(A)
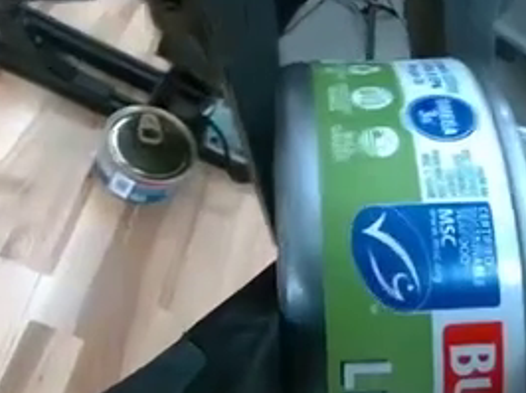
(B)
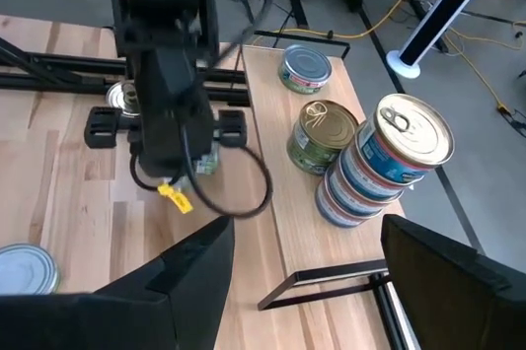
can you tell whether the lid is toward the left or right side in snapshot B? Left
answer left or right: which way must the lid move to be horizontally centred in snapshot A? Right
